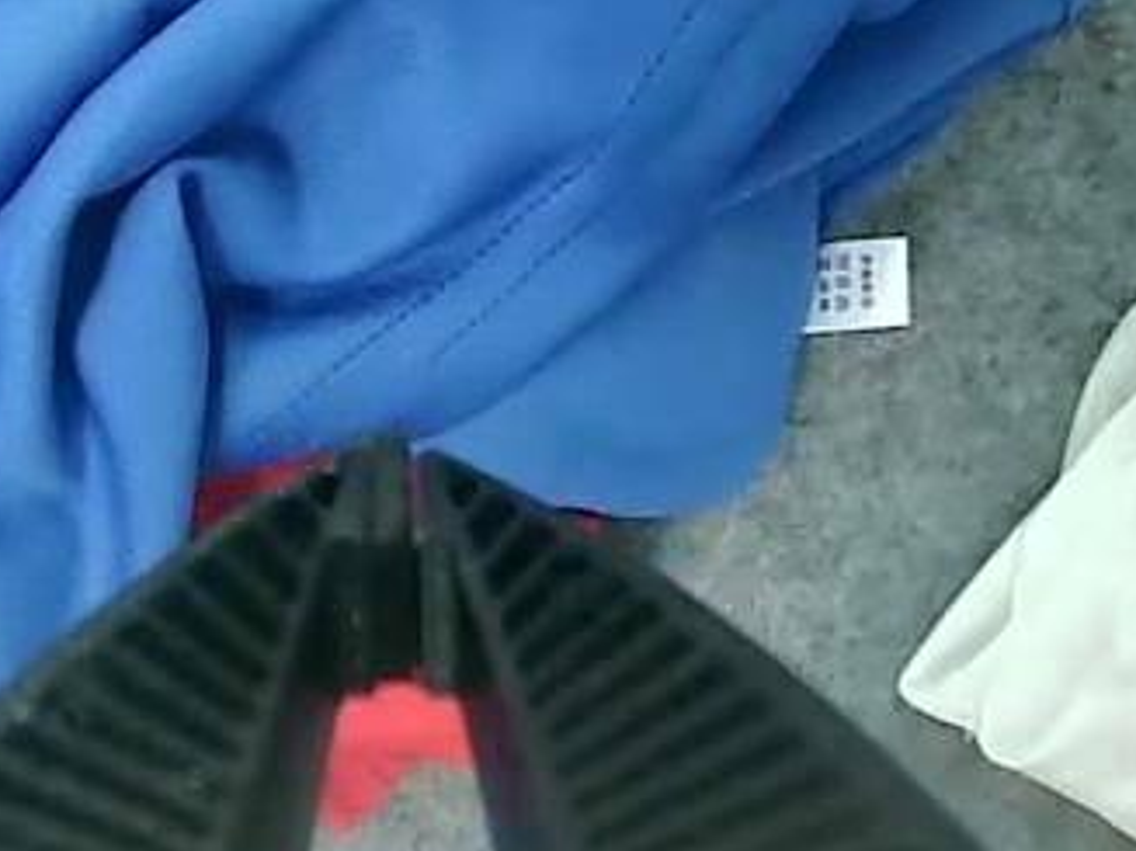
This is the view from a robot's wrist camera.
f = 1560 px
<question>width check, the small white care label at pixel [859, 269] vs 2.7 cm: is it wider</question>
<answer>no</answer>
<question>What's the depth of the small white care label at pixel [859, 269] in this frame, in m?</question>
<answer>0.238</answer>
